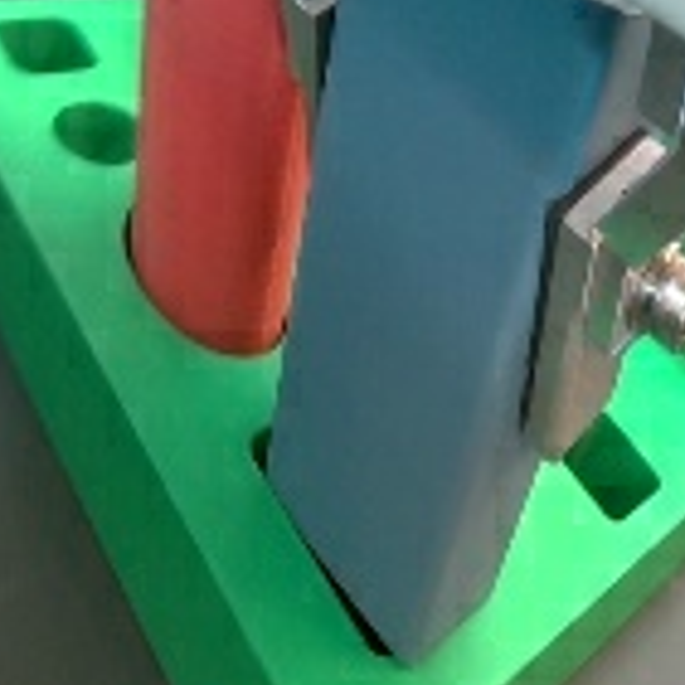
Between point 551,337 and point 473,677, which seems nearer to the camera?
point 551,337

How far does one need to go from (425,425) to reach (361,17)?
5.1 cm

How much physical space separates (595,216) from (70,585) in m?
0.156

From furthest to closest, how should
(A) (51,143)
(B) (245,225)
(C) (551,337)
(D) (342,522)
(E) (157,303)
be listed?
(A) (51,143), (E) (157,303), (B) (245,225), (D) (342,522), (C) (551,337)

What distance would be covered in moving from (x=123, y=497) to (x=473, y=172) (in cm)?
11.3

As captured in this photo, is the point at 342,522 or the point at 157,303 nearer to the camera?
the point at 342,522

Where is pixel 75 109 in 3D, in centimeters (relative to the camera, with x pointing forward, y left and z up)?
(24.4, 8.0, 5.2)

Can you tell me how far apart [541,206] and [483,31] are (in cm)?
2.0

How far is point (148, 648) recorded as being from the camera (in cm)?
19.7

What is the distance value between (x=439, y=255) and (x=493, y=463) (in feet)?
0.098

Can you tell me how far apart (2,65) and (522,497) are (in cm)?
19.0

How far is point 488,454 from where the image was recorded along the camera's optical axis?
12.9cm

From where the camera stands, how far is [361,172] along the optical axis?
0.428 feet

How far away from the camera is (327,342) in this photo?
14.6cm

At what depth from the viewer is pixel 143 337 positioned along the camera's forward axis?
19.1cm

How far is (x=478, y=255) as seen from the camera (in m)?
0.118

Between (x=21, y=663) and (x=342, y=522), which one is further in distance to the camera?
(x=21, y=663)

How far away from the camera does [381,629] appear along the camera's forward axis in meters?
0.152

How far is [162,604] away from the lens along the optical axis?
182 millimetres

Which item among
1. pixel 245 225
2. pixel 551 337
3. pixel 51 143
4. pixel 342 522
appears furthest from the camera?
pixel 51 143

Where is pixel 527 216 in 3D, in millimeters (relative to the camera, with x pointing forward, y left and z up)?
(111, -27, 14)

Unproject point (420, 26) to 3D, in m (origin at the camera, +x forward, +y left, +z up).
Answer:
(0.115, -0.012, 0.034)

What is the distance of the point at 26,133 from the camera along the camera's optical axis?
0.228 metres
